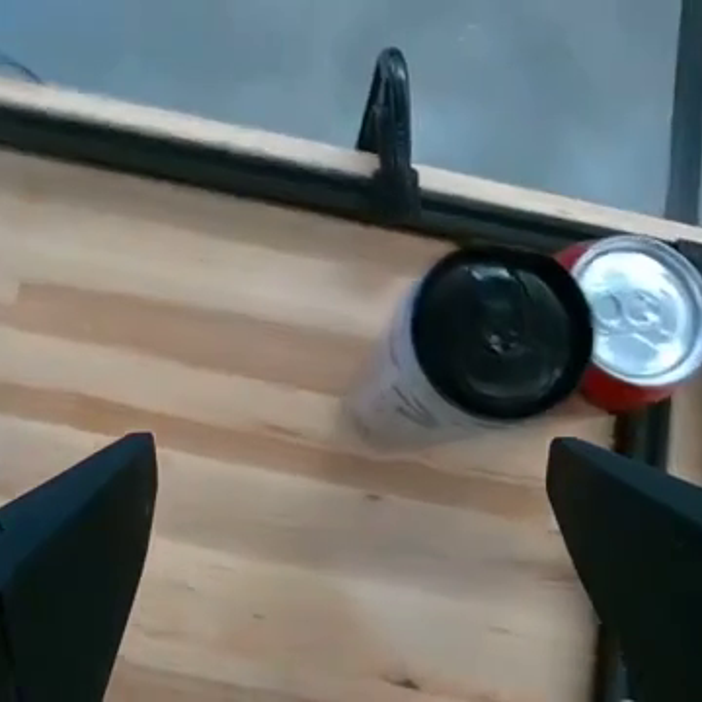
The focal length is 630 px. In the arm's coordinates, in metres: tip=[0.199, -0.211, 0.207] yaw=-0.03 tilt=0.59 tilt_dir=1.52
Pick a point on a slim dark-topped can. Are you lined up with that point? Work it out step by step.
Slim dark-topped can: pixel (480, 359)
Spot straight below the gripper: (323, 487)
Offset right in the picture ~ 0.039 m
Offset up in the picture ~ 0.032 m
Picture right, in the arm's axes = (cos(yaw), sin(yaw)) = (cos(-0.03), sin(-0.03)) = (1.000, -0.030)
Picture up, in the arm's axes = (-sin(yaw), cos(yaw)) = (0.030, 1.000)
Move = offset right * picture right + offset up * picture up = 0.039 * (1.000, -0.030) + 0.032 * (0.030, 1.000) = (0.040, 0.031) m
Goal = tip + move = (0.199, -0.211) + (0.040, 0.031) = (0.239, -0.180) m
Distance to move = sqrt(0.040**2 + 0.031**2) = 0.051 m
Lined up (within 0.02 m)? 0.051 >= 0.02, so no
